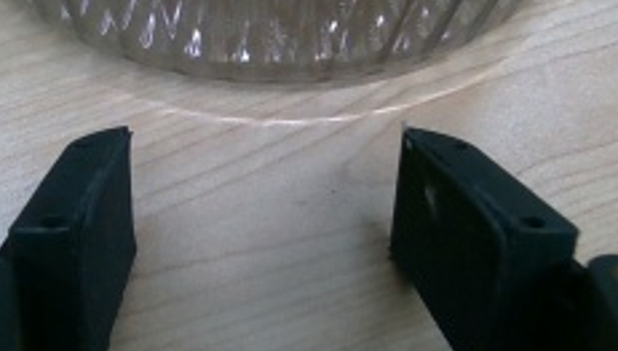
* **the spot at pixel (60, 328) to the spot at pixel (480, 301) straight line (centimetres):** 5.2
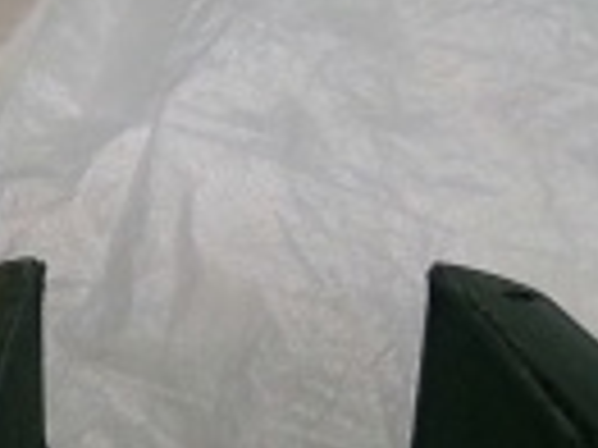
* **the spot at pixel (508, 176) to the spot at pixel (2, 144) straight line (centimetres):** 7.9
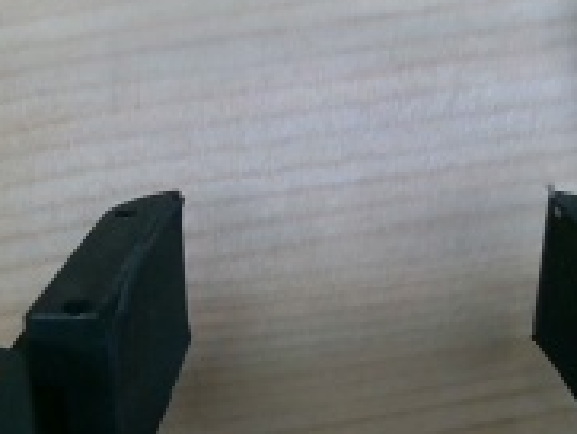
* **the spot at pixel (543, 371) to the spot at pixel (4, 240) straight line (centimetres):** 9.5
